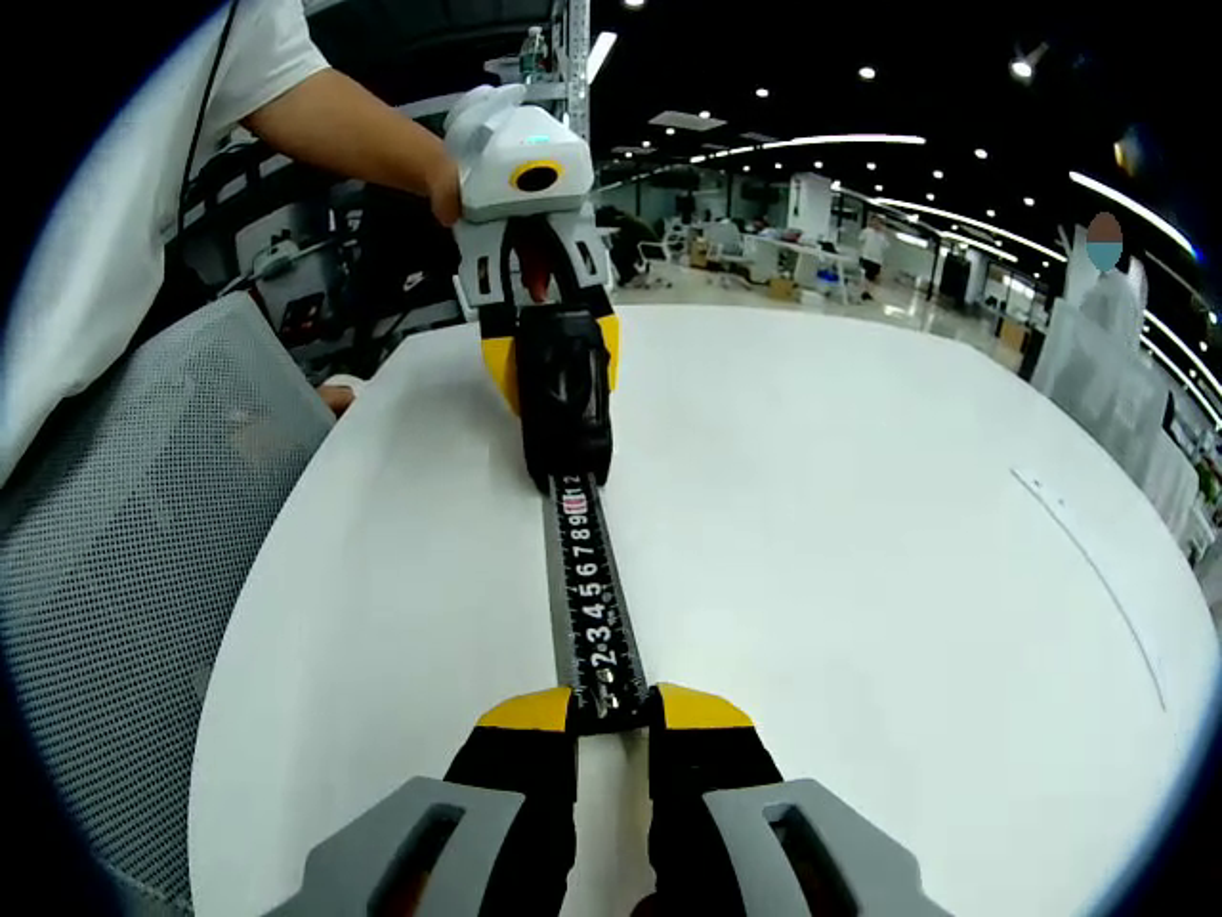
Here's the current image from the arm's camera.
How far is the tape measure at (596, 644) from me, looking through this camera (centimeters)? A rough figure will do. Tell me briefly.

The tape measure at (596, 644) is at a depth of 13 centimeters.

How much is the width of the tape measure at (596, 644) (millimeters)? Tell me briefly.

The width of the tape measure at (596, 644) is 28 millimeters.

